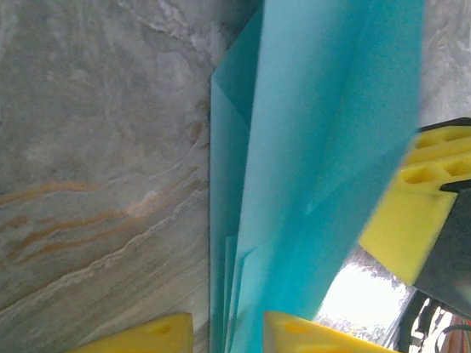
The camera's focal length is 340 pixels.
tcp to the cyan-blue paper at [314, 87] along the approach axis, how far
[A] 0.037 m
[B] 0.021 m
A
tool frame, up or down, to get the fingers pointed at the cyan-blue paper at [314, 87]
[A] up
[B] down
A
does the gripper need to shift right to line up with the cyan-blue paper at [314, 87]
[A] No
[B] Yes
B
